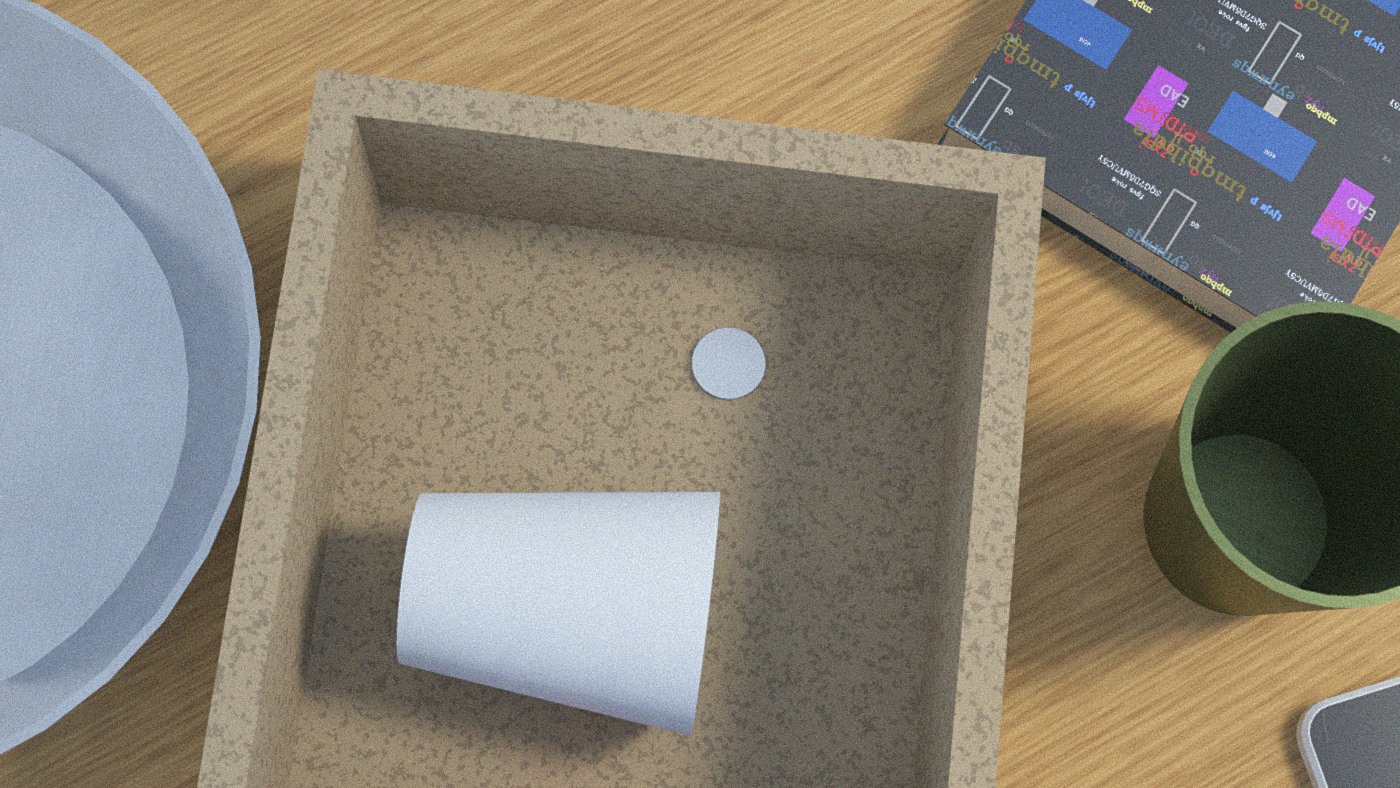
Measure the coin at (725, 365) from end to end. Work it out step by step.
Actual size ≈ 2.2 cm
Edges: (702, 389), (754, 338)
Apparent size = √((754 - 702)² + (389 - 338)²) = 73 px
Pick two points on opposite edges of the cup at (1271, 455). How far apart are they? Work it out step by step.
Actual size ≈ 8.1 cm
Edges: (1271, 310), (1271, 613)
Apparent size = 613 - 310 = 303 px
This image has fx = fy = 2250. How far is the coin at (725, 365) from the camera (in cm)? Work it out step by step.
Distance from the camera = focal length × actual size / apparent size = 2250 × 2.2 / 73 = 67.8 cm
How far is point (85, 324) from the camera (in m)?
0.67
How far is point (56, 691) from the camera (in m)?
0.61
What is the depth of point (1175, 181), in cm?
67.1
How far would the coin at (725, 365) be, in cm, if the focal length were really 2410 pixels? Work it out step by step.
Distance from the camera = focal length × actual size / apparent size = 2410 × 2.2 / 73 = 72.6 cm
